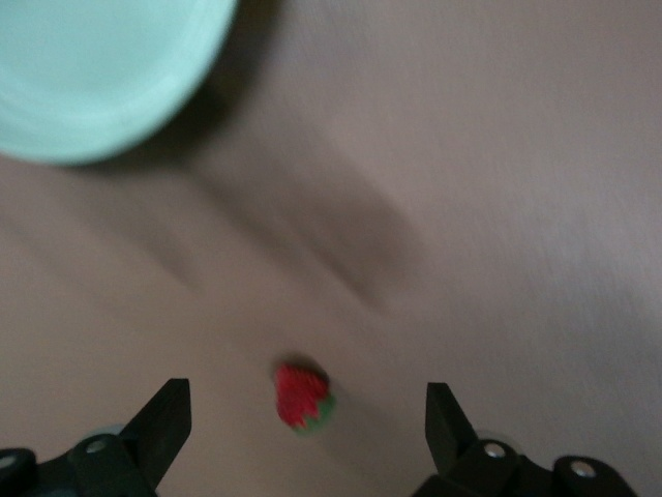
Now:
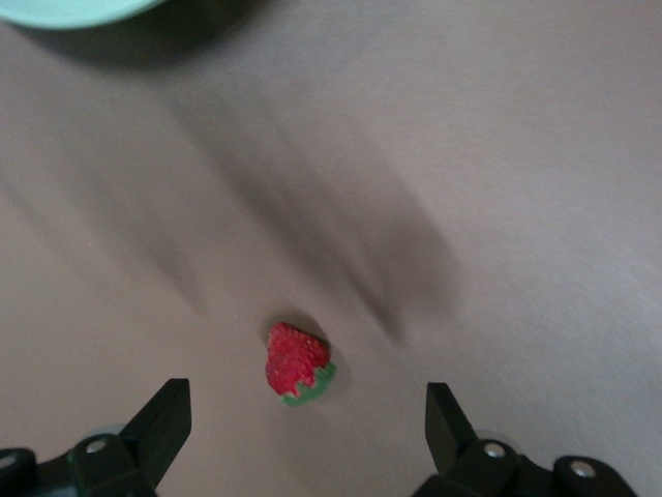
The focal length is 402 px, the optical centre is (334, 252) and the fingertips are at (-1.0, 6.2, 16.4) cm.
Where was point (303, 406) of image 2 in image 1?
[312, 430]
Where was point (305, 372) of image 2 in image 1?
[310, 407]
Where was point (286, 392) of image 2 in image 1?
[294, 423]
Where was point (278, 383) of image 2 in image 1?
[287, 416]
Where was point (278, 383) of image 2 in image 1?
[287, 416]
